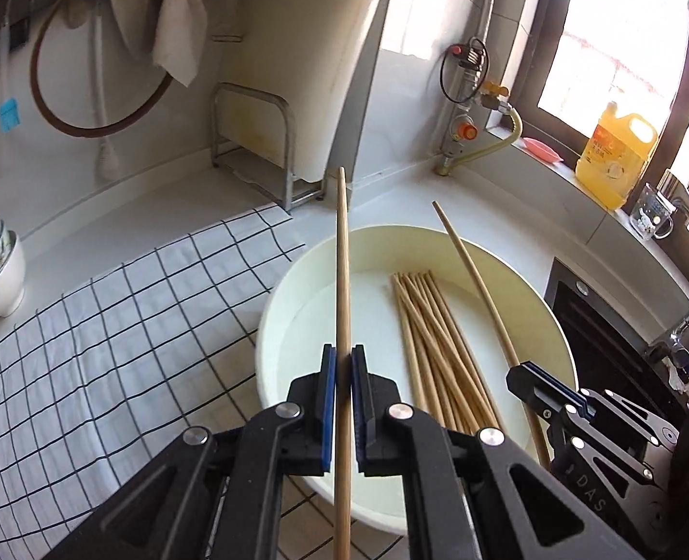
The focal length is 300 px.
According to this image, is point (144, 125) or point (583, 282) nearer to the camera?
point (144, 125)

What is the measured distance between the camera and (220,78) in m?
0.37

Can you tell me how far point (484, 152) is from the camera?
505mm

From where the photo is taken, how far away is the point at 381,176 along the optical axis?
0.46 metres

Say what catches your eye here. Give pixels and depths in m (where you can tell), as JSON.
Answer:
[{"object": "black-checked white cloth", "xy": [102, 341], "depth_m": 0.229}, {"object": "cream basin", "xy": [290, 288], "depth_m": 0.243}, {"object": "yellow bottle", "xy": [616, 153]}, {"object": "single wooden chopstick", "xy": [342, 255]}]

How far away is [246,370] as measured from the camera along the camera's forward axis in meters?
0.25

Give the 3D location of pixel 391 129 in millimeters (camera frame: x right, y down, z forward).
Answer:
(74, -235, 416)

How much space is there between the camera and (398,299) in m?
0.30

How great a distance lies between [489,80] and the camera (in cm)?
43.4

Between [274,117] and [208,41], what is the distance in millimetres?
207

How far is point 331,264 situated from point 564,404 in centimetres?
23.3

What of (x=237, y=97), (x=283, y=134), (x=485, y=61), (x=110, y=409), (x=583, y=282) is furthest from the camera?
(x=583, y=282)

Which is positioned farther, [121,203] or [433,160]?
[433,160]

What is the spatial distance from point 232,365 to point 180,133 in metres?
0.40

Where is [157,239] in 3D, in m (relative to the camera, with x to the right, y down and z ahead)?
(-0.256, -0.055, 0.343)

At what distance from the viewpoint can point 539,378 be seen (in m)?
0.13

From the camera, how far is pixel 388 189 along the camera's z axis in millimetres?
504

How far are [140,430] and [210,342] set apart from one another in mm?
113
